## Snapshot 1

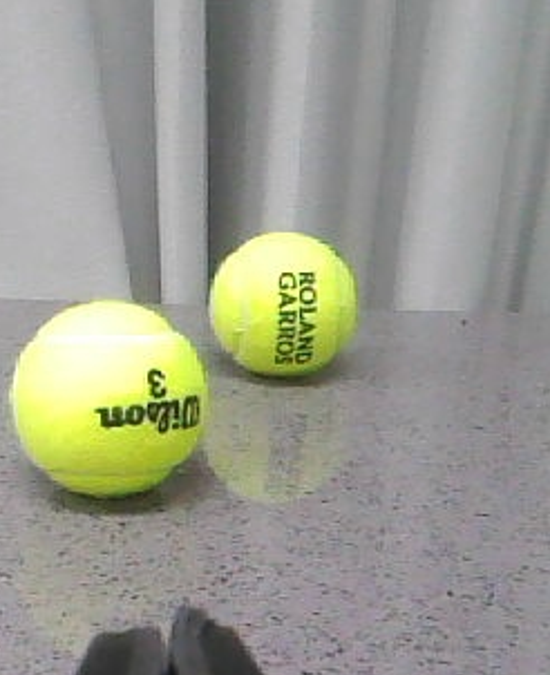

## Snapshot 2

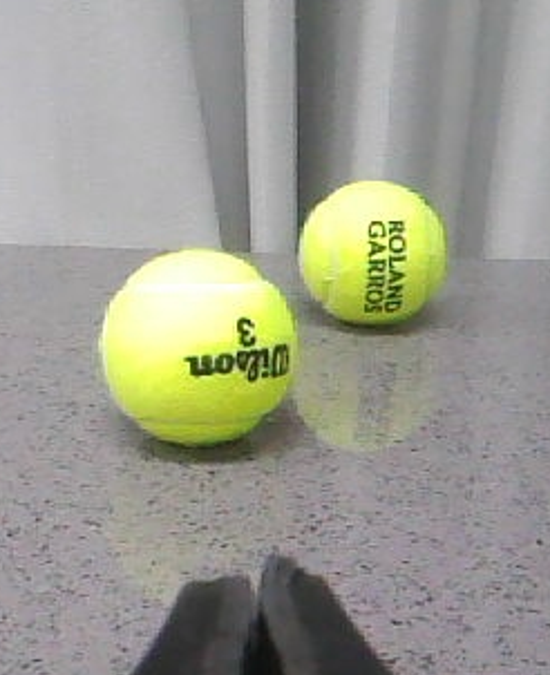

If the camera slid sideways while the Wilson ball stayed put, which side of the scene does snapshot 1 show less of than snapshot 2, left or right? left
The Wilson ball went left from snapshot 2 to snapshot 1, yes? yes
